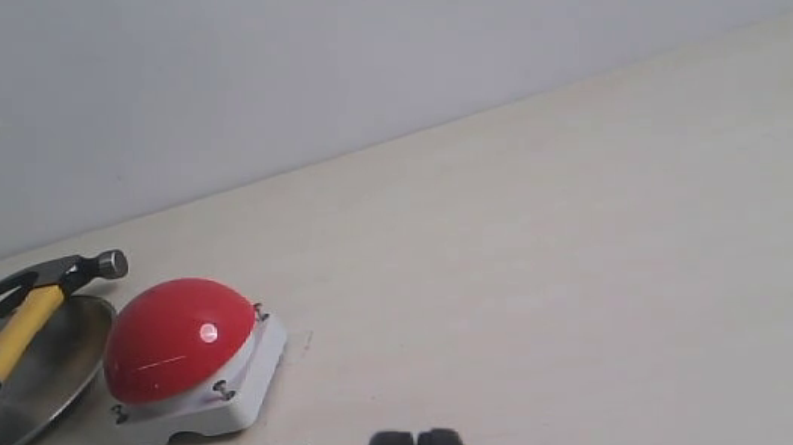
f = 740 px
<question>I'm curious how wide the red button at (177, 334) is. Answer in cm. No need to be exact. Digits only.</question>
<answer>9</answer>
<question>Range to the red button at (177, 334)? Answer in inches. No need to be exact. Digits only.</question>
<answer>17</answer>
